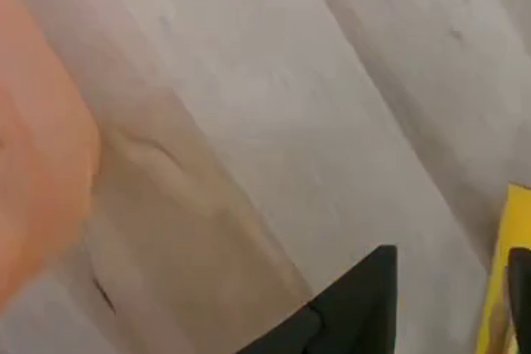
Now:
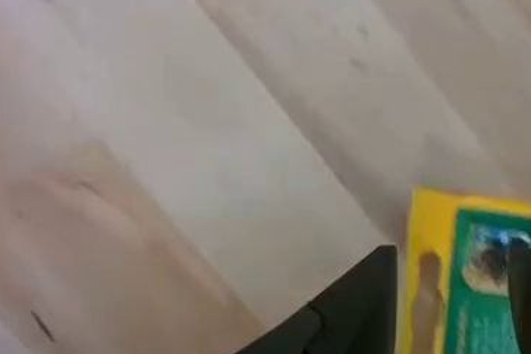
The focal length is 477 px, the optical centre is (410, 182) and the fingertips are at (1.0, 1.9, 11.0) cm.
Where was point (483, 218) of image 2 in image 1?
out of view
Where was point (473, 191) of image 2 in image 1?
out of view
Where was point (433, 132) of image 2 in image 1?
[527, 122]
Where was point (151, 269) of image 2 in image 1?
[218, 241]
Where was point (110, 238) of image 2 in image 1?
[177, 204]
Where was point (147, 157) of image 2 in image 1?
[221, 116]
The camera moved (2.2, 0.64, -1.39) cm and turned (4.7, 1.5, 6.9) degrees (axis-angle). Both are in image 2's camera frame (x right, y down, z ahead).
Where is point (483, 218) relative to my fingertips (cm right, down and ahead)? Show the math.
Match in image 1: out of view, so can't triangulate
Depth by eye ≈ 14.1 cm
Right of the camera = (x − centre x) × depth / focal length = (483 − 410) × 14.1 / 477 = 2.2 cm
Down from the camera = (y − centre y) × depth / focal length = (218 − 182) × 14.1 / 477 = 1.1 cm
Offset = (right, down, depth) − fingertips = (2.2, 1.1, 14.1) − (1.0, 1.9, 11.0) = (1.2, -0.8, 3.1) cm
Between the fingers? no
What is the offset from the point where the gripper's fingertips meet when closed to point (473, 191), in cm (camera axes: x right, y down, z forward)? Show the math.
Match in image 1: out of view, so can't triangulate
Depth by eye ≈ 16.0 cm
Right of the camera = (x − centre x) × depth / focal length = (473 − 410) × 16.0 / 477 = 2.1 cm
Down from the camera = (y − centre y) × depth / focal length = (191 − 182) × 16.0 / 477 = 0.3 cm
Offset = (right, down, depth) − fingertips = (2.1, 0.3, 16.0) − (1.0, 1.9, 11.0) = (1.1, -1.6, 5.0) cm
Between the fingers? no
